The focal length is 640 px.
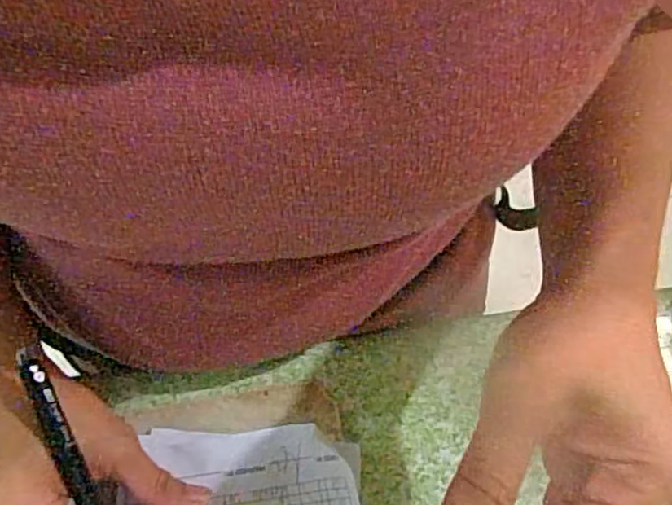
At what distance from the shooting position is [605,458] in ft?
0.64

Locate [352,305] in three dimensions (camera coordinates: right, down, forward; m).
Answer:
(0.008, 0.025, 0.305)

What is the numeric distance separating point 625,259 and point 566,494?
8.3cm

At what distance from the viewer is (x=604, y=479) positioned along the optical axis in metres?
0.19

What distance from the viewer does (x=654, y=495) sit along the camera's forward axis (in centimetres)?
18.8

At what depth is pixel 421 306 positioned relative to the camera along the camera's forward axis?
1.169 feet

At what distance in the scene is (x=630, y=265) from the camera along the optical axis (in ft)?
0.73

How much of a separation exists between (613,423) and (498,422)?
0.111 ft

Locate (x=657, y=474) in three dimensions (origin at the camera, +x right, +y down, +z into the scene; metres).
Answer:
(0.095, 0.066, 0.189)

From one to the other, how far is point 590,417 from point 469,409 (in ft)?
0.47

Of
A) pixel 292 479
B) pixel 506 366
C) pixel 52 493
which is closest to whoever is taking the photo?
pixel 506 366

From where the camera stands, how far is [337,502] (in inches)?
11.94

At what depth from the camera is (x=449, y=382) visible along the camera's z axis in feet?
1.13

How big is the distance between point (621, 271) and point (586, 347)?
0.03 m

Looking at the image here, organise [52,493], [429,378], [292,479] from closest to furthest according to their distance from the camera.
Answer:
[52,493] < [292,479] < [429,378]

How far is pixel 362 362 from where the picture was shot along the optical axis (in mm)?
346

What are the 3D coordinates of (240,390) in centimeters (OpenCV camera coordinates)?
(-5.1, 7.4, 33.9)

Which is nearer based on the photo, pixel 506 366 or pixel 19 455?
pixel 506 366

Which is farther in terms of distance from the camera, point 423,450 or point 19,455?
point 423,450

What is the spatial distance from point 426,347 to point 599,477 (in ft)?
0.52

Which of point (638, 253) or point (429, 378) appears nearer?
point (638, 253)

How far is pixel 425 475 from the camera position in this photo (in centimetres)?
32.6

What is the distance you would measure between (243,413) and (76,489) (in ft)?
0.31
